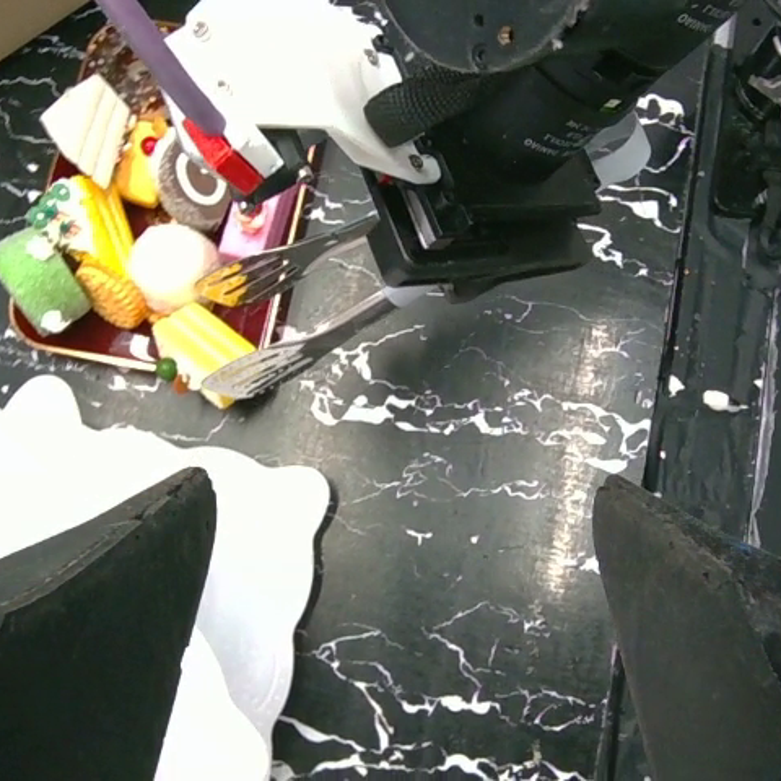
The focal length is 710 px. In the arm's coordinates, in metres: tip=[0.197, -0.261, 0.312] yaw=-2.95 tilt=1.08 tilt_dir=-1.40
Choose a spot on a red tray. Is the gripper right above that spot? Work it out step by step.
Red tray: at (96, 342)
Where the gripper would land: (391, 523)
Gap right in the picture ≈ -0.190 m
Gap up in the picture ≈ 0.114 m
Picture right, in the arm's axes = (cos(yaw), sin(yaw)) = (cos(-2.95), sin(-2.95)) = (-0.982, -0.190)
Picture up, in the arm's axes = (-sin(yaw), cos(yaw)) = (0.190, -0.982)
Move = gap right × picture right + gap up × picture up = -0.190 × (-0.982, -0.190) + 0.114 × (0.190, -0.982) = (0.208, -0.076) m
New position = tip + move = (0.197, -0.261) + (0.208, -0.076) = (0.405, -0.337) m
Distance to move = √(0.208² + (-0.076)²) = 0.221 m
Lined up (within 0.02 m)? 0.221 ≥ 0.02, so no
